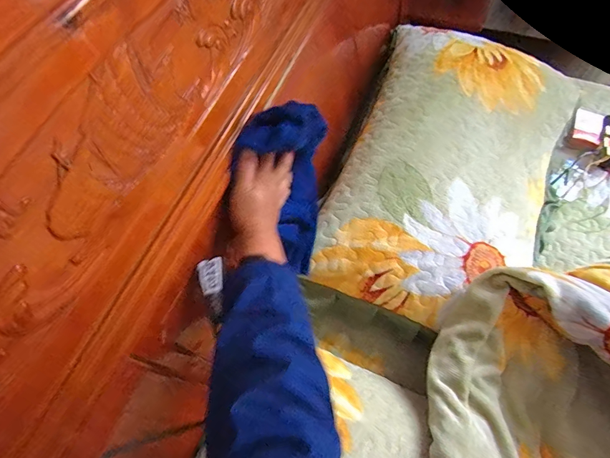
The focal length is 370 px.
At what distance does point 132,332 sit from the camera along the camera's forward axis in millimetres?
351

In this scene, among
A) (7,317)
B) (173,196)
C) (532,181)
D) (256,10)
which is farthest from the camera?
(532,181)

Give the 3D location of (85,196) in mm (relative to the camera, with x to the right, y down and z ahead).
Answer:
(-177, -27, 299)

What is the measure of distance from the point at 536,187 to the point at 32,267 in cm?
78.2

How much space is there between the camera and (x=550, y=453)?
20.15 inches

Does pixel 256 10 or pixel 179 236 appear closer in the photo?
pixel 179 236

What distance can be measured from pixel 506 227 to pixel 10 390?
669mm

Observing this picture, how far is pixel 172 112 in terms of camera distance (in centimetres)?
35.9

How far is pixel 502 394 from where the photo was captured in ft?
1.68

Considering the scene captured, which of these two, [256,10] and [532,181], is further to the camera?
[532,181]

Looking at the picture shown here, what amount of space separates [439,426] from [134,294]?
39.5cm

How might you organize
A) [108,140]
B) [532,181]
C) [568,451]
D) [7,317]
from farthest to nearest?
[532,181]
[568,451]
[108,140]
[7,317]

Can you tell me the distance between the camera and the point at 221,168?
1.374ft

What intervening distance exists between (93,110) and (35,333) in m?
0.18

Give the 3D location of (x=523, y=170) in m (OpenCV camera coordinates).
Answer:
(0.402, -0.107, 0.678)

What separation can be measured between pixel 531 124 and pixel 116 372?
0.80 metres

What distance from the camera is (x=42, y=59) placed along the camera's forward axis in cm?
24.7

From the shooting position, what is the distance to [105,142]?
306mm

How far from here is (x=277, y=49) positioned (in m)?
0.48

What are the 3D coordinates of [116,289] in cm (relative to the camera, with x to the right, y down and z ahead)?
(-16.9, 5.5, 33.2)

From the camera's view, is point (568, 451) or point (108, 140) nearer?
point (108, 140)

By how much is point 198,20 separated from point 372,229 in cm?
36.3

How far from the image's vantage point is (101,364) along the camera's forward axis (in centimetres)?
32.6
